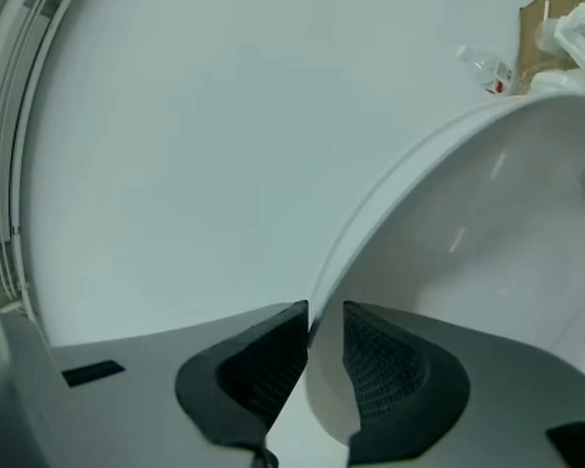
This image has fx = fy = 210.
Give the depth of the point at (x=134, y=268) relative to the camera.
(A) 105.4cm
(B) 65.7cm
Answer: B
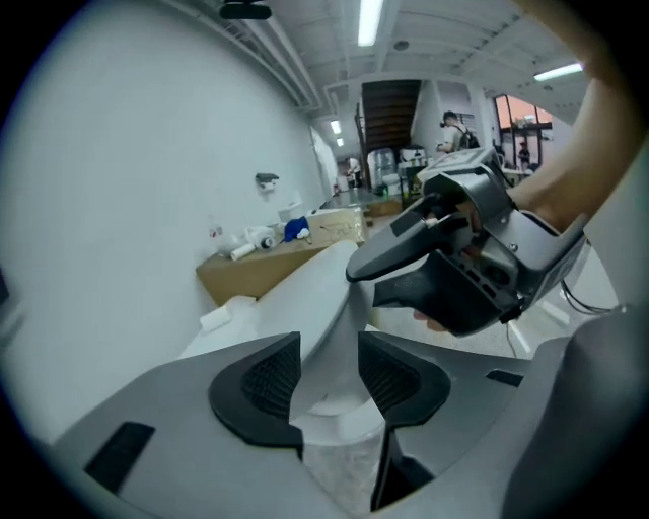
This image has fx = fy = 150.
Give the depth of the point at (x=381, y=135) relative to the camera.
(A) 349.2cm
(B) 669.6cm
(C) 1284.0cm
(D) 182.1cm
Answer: A
